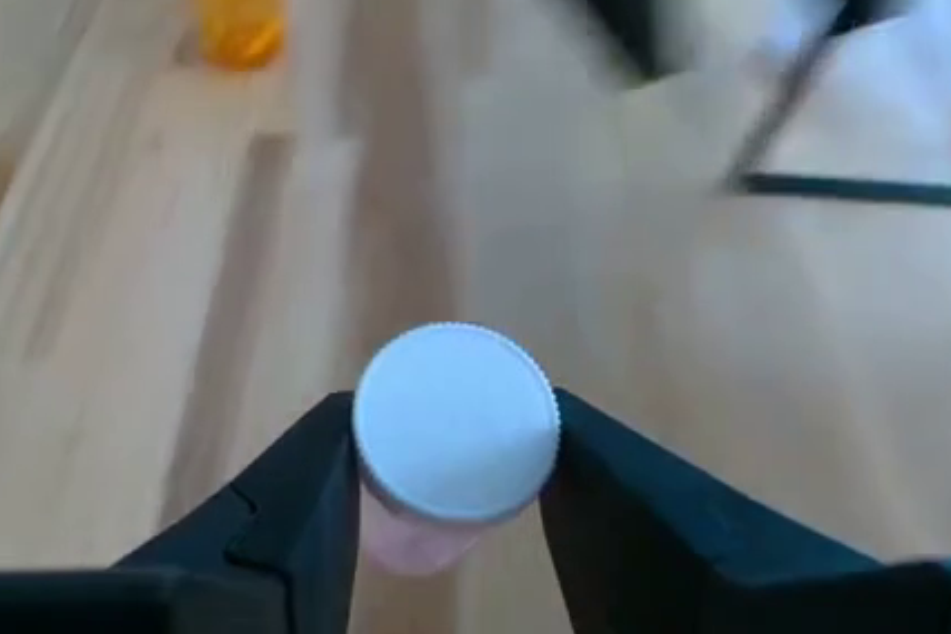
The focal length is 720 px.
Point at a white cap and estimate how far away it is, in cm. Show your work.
Location: (454, 402)
Edges: (353, 423), (559, 423)
Size in the image = 559 - 353 = 206 px
Physical size ≈ 2.6 cm
Depth = focal length * physical size / size in the image = 720 * 2.6 / 206 = 9.1 cm
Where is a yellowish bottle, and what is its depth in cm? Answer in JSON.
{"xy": [242, 36], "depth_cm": 31.5}
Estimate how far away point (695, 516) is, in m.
0.07
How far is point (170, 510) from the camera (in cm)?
20.9
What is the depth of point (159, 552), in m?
0.06
